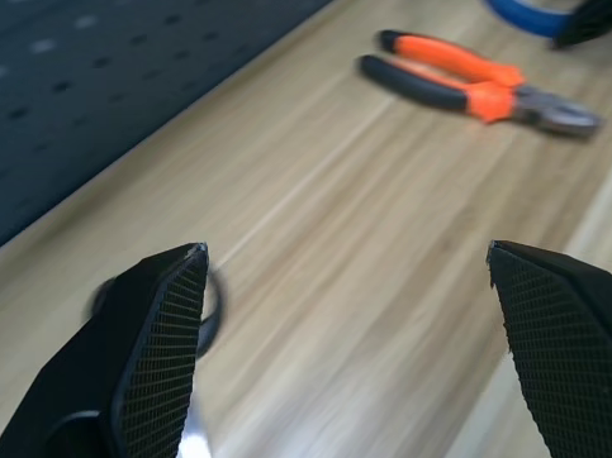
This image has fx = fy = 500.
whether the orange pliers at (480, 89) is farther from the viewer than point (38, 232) yes
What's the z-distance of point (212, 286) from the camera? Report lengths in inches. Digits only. 10.0
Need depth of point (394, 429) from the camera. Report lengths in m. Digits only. 0.218
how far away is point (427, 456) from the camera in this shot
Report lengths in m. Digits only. 0.212
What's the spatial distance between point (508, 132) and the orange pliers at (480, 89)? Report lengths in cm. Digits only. 3.2
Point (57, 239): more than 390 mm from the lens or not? no
